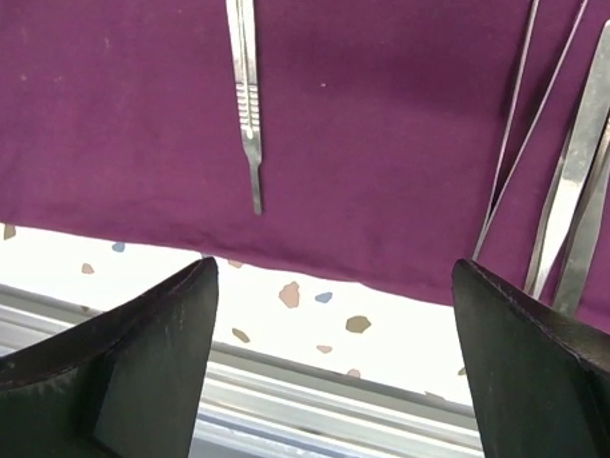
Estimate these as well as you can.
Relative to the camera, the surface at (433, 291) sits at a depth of 25 cm.
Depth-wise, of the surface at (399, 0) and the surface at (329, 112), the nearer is the surface at (399, 0).
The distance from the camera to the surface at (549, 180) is 20 cm.
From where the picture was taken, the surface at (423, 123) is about 20 cm away.
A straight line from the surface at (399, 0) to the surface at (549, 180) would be 9 cm long.
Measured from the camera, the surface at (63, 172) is 27 cm away.
